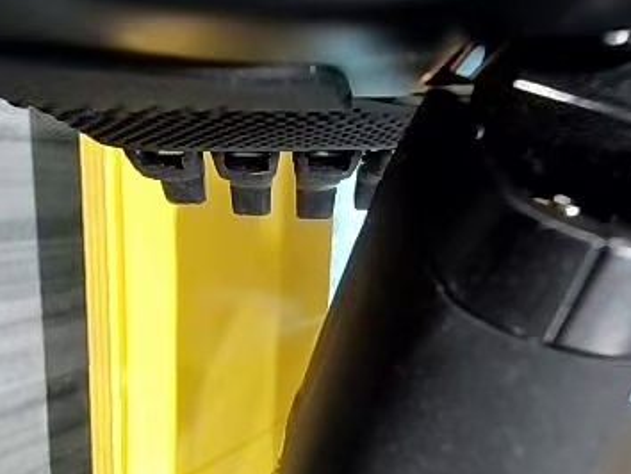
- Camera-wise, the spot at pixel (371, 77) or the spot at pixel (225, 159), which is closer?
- The spot at pixel (371, 77) is closer.
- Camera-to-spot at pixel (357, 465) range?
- Estimated at 7.3 cm.
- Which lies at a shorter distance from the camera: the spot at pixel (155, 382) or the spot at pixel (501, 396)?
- The spot at pixel (501, 396), I think.
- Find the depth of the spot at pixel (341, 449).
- It's roughly 7.4 cm from the lens.
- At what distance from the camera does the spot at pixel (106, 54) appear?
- Its depth is about 6.0 cm.
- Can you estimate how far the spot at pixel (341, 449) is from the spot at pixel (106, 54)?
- That's roughly 5.8 cm.
